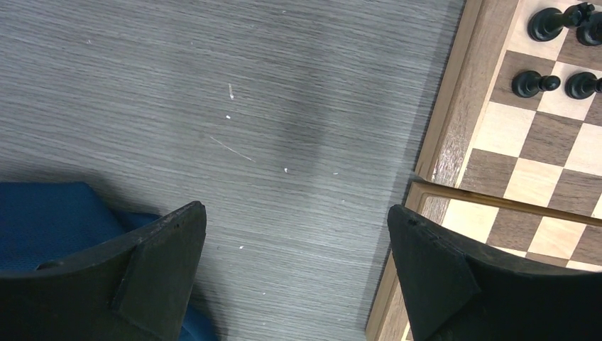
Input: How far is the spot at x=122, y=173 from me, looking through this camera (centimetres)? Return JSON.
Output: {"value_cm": 22.9}
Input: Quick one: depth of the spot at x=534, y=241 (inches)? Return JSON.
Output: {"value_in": 8.1}
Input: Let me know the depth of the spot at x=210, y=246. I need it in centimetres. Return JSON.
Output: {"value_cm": 24.3}
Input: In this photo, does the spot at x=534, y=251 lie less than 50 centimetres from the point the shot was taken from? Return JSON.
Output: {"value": true}
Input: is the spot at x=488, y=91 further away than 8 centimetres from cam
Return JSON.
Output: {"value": true}
